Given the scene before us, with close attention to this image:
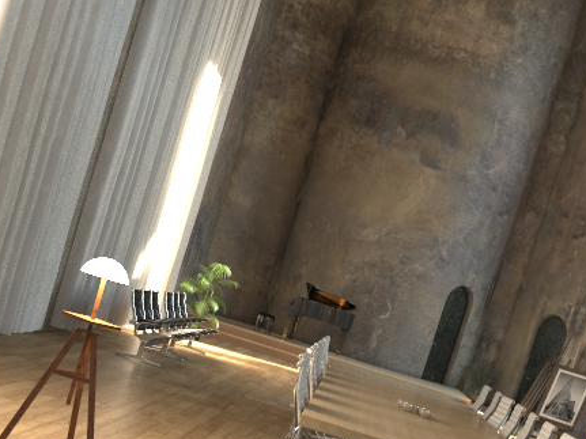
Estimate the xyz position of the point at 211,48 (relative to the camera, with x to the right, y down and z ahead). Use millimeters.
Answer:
(-1243, -2604, 19412)

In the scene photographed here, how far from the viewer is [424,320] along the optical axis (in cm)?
2636

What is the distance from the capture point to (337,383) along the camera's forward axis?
10.1 m

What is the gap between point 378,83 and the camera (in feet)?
88.6

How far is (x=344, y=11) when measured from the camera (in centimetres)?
2815

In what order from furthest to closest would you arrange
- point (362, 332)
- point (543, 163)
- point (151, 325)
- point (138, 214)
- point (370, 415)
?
point (543, 163)
point (362, 332)
point (138, 214)
point (151, 325)
point (370, 415)

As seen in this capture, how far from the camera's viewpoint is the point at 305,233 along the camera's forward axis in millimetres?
27419

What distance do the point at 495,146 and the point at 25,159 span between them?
16.6m

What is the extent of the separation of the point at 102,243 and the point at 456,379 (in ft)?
44.4

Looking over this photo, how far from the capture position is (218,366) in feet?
57.5

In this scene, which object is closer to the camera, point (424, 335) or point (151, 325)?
point (151, 325)

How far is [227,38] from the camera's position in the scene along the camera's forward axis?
20.7 m

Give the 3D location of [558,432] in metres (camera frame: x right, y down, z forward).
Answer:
(4.01, 3.19, 17.65)

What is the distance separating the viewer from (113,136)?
596 inches

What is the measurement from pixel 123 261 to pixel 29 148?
222 inches

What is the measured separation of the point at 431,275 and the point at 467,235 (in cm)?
121

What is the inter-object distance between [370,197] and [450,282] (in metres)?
2.57

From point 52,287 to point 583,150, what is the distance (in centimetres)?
1645

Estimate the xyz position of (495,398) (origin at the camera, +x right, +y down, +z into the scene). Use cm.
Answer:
(215, 189, 1250)

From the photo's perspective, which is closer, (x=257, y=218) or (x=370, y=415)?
(x=370, y=415)

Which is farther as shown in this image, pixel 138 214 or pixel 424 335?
pixel 424 335

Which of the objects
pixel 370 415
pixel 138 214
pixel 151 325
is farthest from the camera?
pixel 138 214

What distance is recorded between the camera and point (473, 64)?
87.0ft
